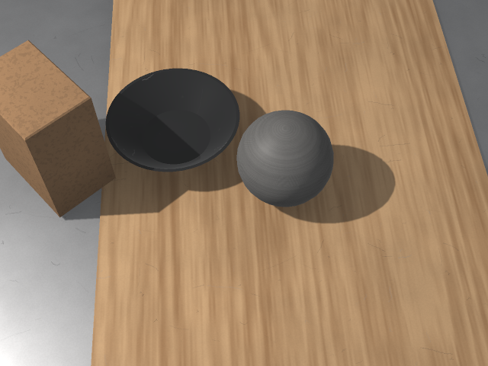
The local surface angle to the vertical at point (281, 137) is 78°.
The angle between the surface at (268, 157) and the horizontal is 38°.
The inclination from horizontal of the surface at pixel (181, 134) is 0°.
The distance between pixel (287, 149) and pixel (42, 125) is 0.131 m.
